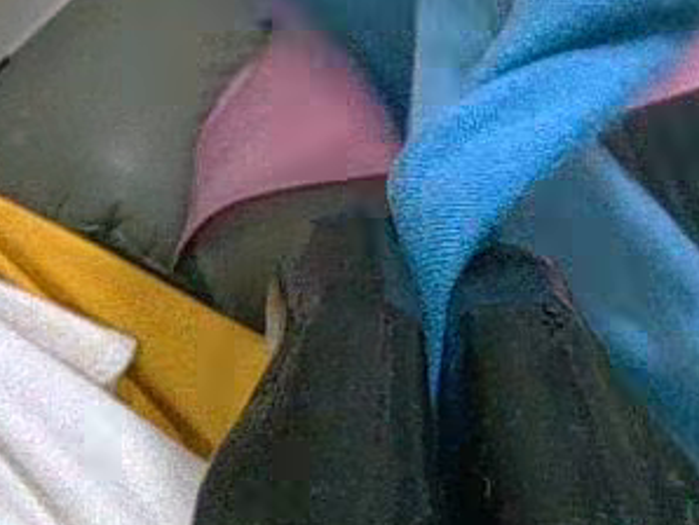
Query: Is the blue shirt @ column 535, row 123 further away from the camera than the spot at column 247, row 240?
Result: no
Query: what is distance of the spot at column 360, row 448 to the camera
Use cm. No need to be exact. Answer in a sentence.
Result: The estimated depth of the spot at column 360, row 448 from the camera is 6 cm.
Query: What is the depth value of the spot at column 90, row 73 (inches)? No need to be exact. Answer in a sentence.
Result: The camera is separated from the spot at column 90, row 73 by 37 in.
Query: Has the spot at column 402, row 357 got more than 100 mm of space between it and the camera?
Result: no
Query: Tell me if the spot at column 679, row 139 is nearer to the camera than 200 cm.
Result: yes
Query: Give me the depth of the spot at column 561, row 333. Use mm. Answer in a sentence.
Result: From the viewpoint of this photo, the spot at column 561, row 333 is 70 mm away.
